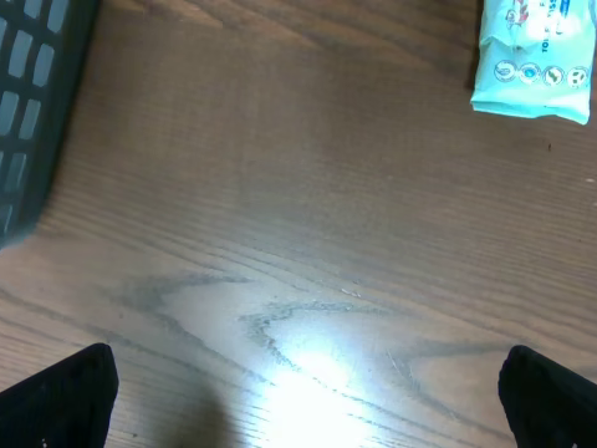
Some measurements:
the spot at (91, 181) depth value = 0.314 m.
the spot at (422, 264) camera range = 0.304 m.
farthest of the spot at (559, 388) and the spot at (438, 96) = The spot at (438, 96).
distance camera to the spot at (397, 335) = 0.307 m.
